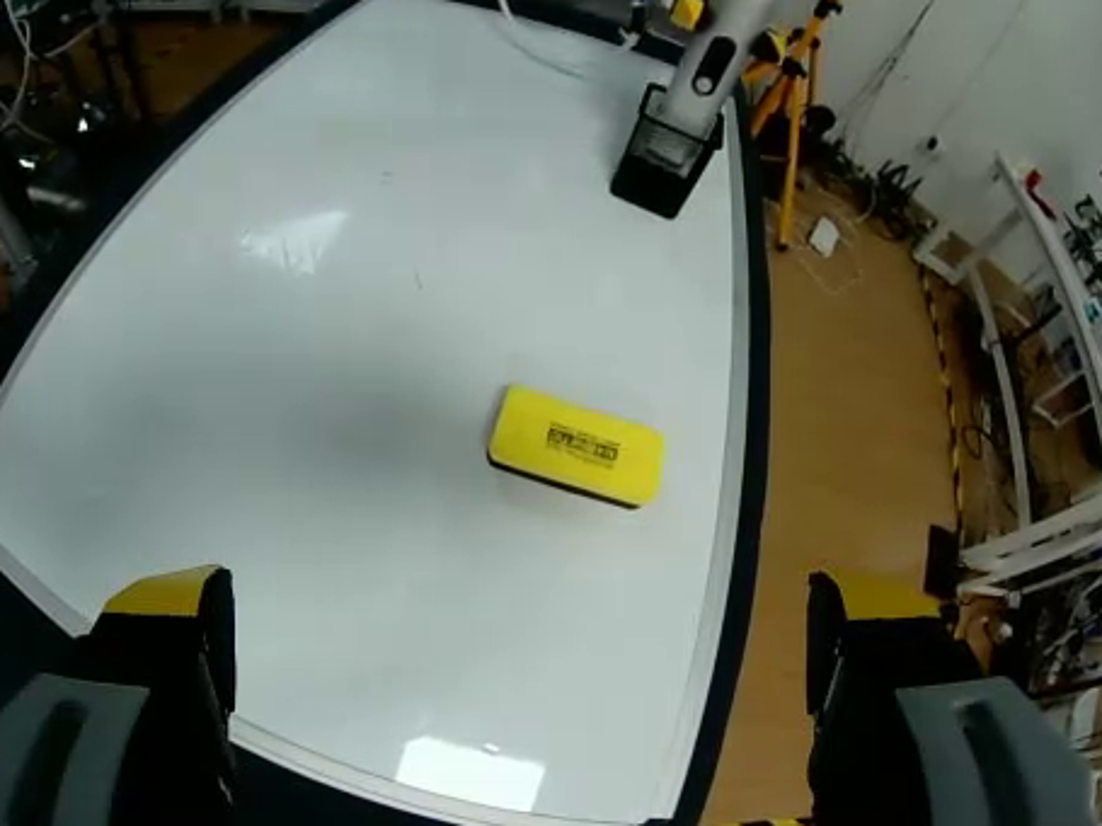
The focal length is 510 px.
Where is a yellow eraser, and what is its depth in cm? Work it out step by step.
Pixel: (565, 444)
Edges: (497, 422), (659, 475)
Apparent size = √((659 − 497)² + (475 − 422)²) = 170 px
Actual size ≈ 10.6 cm
Distance = focal length × actual size / apparent size = 510 × 10.6 / 170 = 31.8 cm
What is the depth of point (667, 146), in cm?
40.8
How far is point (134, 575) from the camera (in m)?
0.23
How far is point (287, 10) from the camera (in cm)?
192.4
